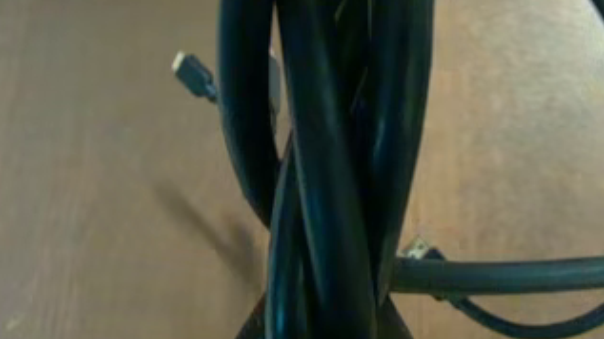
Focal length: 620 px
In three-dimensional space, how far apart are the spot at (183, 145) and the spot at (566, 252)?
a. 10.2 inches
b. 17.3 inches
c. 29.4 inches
a. 10.2 inches
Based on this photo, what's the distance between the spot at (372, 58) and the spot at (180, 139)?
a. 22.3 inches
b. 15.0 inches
b. 15.0 inches
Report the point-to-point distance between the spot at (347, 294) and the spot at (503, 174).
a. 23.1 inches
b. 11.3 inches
b. 11.3 inches
